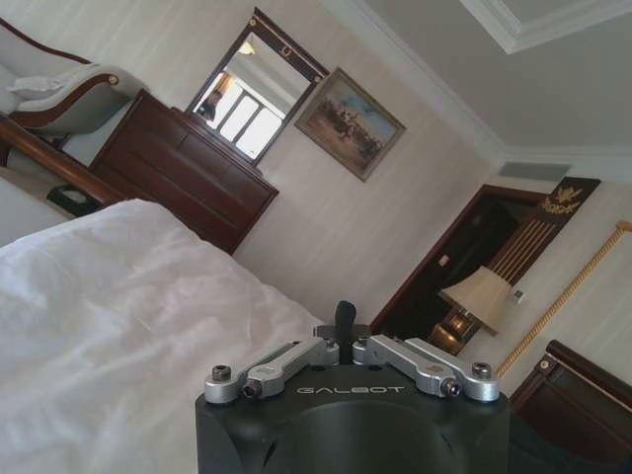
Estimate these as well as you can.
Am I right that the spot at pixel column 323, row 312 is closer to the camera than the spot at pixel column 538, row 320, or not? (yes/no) No.
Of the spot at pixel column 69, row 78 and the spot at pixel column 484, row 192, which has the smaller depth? The spot at pixel column 69, row 78.
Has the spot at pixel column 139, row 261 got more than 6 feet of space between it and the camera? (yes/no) No.
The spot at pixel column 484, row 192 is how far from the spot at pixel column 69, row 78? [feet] 11.1 feet.
